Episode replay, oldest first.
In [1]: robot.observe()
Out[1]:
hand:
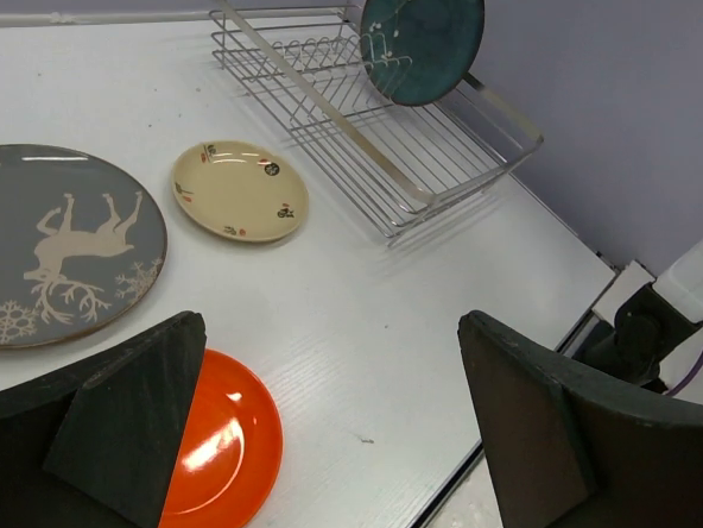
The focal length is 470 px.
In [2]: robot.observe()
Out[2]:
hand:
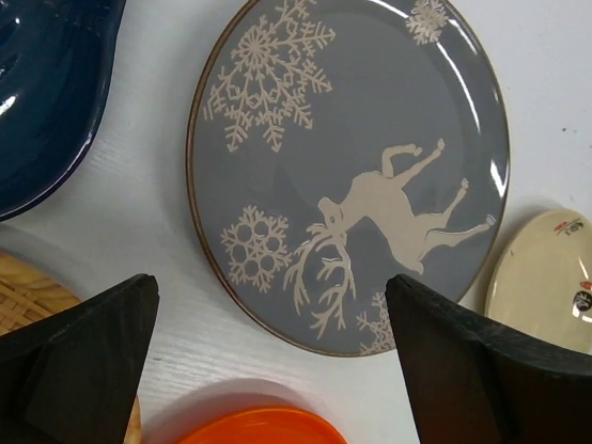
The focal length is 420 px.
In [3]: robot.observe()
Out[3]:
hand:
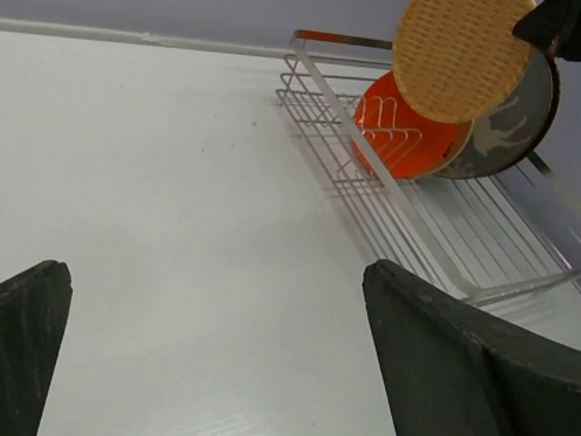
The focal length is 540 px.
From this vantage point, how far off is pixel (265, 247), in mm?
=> 576
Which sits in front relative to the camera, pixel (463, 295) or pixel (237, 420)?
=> pixel (237, 420)
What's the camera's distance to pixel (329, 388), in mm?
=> 502
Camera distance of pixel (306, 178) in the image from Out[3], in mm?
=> 682
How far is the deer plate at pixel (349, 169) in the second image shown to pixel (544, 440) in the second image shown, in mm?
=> 187
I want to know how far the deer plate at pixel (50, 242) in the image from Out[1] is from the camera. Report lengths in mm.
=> 396
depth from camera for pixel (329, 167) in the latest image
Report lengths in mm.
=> 717
